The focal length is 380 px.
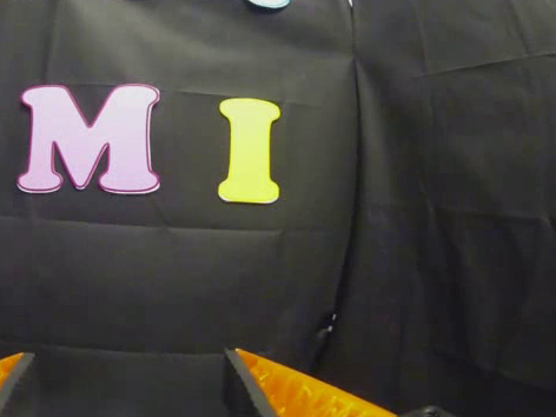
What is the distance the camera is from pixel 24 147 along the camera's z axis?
784 mm

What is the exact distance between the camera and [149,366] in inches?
37.29

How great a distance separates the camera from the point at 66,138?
2.707ft

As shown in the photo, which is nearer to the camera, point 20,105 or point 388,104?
point 20,105

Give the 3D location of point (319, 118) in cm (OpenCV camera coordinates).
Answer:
(13.1, -28.5, 105.9)

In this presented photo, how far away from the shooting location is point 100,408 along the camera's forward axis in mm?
909

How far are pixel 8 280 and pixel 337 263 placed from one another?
0.93m

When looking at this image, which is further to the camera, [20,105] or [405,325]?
[405,325]

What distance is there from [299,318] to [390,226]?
1.296ft

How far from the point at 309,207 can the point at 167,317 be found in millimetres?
512

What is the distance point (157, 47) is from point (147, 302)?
0.78 meters

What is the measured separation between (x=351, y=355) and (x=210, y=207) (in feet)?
2.20

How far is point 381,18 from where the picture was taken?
0.96 metres

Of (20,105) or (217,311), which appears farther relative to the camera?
(217,311)

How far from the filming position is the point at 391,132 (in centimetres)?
99.7

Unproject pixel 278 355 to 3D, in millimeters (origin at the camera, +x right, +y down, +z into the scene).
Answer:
(35, 504, 1083)

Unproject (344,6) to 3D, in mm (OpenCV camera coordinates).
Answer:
(274, -701, 1036)

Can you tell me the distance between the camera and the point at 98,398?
35.57 inches

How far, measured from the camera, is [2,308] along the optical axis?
2.586 ft

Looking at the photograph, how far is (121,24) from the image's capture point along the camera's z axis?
2.779 feet

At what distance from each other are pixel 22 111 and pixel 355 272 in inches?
41.48
